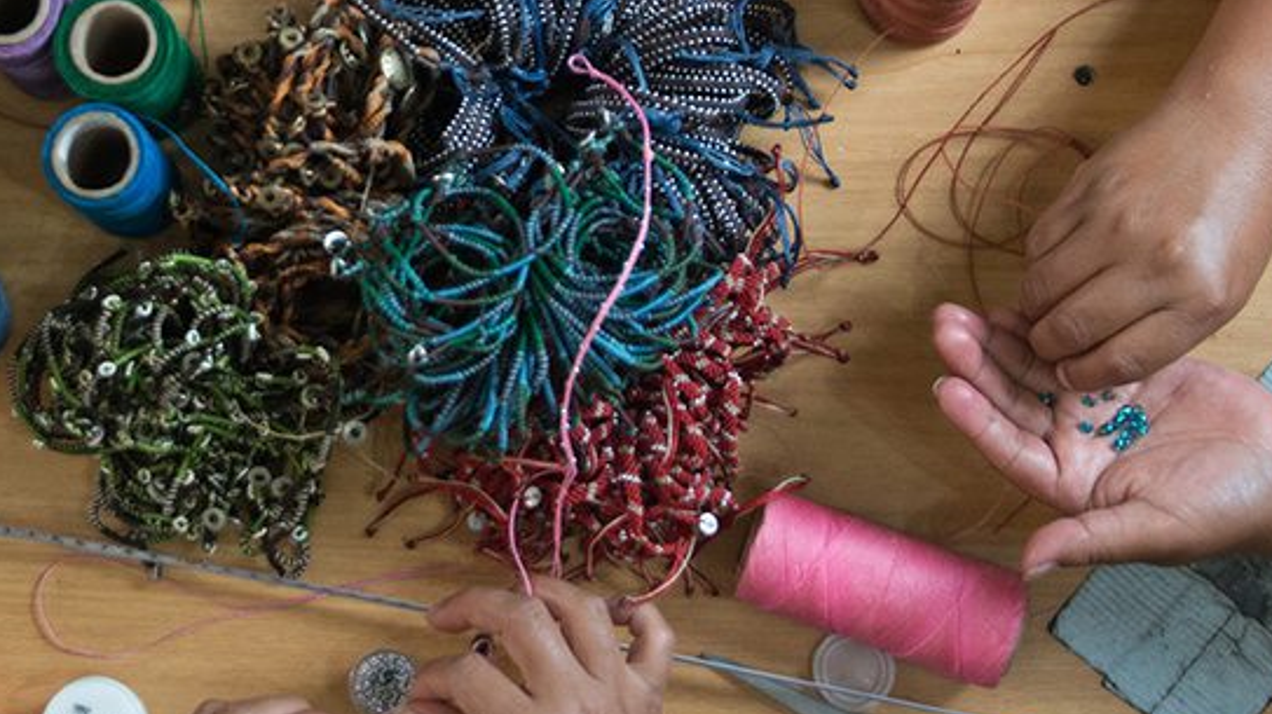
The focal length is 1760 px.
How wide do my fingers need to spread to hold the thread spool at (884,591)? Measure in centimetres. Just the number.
4.6
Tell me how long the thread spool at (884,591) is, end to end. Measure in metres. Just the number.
0.113
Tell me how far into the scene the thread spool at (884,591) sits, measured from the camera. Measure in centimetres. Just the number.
69.2
